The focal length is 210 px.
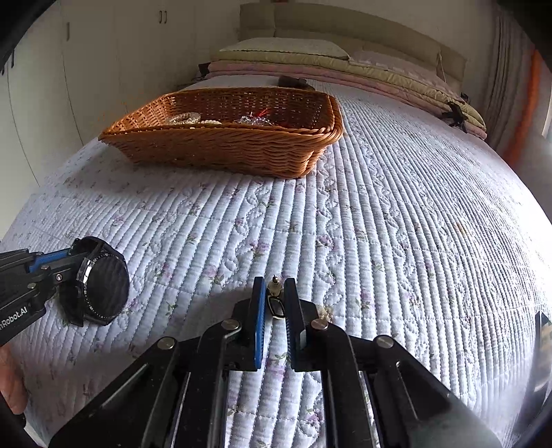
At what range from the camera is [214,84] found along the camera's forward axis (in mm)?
674

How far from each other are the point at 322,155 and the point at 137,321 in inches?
10.13

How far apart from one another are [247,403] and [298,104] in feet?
1.118

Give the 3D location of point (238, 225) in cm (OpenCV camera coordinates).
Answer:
(-2.9, -0.3, 16.7)

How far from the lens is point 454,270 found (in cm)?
14.0

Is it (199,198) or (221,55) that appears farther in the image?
(221,55)

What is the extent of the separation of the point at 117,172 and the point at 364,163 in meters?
0.334

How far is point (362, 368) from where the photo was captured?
0.061 m

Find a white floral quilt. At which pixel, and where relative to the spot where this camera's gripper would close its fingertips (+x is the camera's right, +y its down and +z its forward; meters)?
(379, 224), offset (0.093, -0.041, 0.045)

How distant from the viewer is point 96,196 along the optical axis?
7.51 inches

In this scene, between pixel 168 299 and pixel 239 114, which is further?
pixel 239 114

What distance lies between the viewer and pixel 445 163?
30.5 centimetres

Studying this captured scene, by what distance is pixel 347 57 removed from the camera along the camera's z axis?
781 millimetres

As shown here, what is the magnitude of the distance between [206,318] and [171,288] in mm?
34

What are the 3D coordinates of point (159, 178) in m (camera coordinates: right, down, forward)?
(-0.132, -0.058, 0.211)

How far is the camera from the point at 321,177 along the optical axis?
219 mm

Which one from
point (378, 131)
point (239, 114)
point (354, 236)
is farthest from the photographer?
point (378, 131)

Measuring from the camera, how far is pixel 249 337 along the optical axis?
0.237 feet
